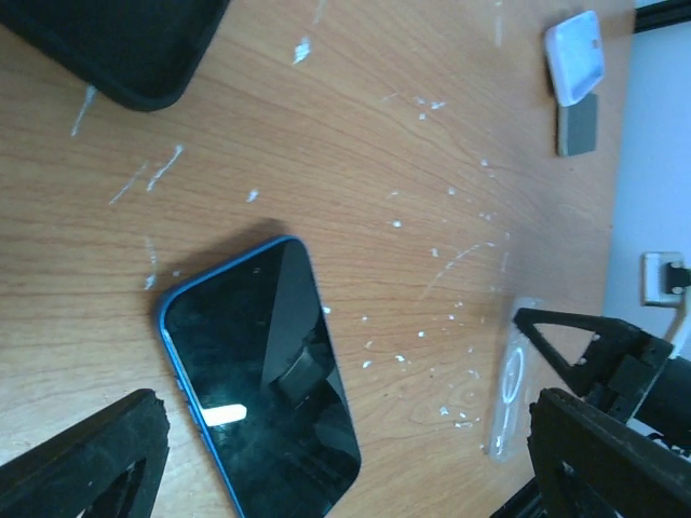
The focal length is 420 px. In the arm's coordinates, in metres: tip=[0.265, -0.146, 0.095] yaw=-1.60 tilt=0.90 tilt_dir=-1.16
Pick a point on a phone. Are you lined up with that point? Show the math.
Phone: pixel (243, 329)
Going straight down, the gripper lands at: (178, 346)
Error right in the picture ≈ 0.027 m
Error up in the picture ≈ 0.001 m
Picture right, in the arm's axes = (cos(yaw), sin(yaw)) = (cos(-1.60), sin(-1.60)) = (-0.029, -1.000)
Picture up, in the arm's axes = (-sin(yaw), cos(yaw)) = (1.000, -0.029)
Move = error right · picture right + error up · picture up = 0.027 · (-0.029, -1.000) + 0.001 · (1.000, -0.029) = (0.000, -0.027) m
Goal = tip + move = (0.265, -0.146) + (0.000, -0.027) = (0.265, -0.173) m
Length of the move = √(0.000² + (-0.027)²) = 0.027 m
Lined up (within 0.02 m)? 0.027 ≥ 0.02, so no
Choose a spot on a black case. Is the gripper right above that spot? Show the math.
Black case: pixel (137, 49)
Going straight down, the gripper lands at: (178, 346)
Error right in the picture ≈ -0.009 m
Error up in the picture ≈ 0.098 m
Picture right, in the arm's axes = (cos(yaw), sin(yaw)) = (cos(-1.60), sin(-1.60)) = (-0.029, -1.000)
Picture up, in the arm's axes = (-sin(yaw), cos(yaw)) = (1.000, -0.029)
Move = error right · picture right + error up · picture up = -0.009 · (-0.029, -1.000) + 0.098 · (1.000, -0.029) = (0.098, 0.006) m
Goal = tip + move = (0.265, -0.146) + (0.098, 0.006) = (0.363, -0.140) m
Length of the move = √(0.098² + 0.006²) = 0.098 m
Lined up (within 0.02 m)? 0.098 ≥ 0.02, so no
